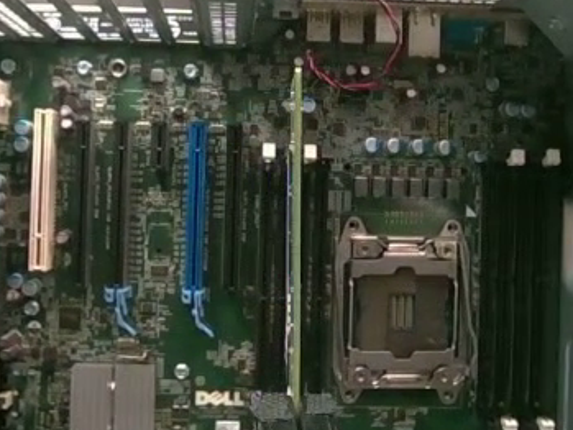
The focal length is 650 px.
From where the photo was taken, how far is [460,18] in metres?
0.344

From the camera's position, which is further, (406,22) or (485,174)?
(485,174)

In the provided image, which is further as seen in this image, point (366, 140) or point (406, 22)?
point (366, 140)

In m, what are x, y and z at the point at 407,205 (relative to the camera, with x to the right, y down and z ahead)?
(0.067, -0.005, 0.364)

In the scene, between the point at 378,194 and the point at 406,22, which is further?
the point at 378,194

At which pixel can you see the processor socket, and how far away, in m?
(399, 311), 0.364 m

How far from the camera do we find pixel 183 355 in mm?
358

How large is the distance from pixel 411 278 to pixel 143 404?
0.161 m

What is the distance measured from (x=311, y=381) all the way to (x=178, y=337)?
77 mm

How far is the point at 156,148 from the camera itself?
13.57 inches

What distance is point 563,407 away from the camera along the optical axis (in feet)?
1.211

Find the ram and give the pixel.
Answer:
[297, 217]

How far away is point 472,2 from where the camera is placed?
0.323m

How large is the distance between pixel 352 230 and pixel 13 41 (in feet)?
0.699

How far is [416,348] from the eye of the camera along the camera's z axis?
1.199ft

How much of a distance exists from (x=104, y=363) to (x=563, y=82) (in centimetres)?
30.0

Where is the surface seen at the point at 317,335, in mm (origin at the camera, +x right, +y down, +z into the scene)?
(17, 66, 361)

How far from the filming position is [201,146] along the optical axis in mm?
346

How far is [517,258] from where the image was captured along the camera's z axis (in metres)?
0.370
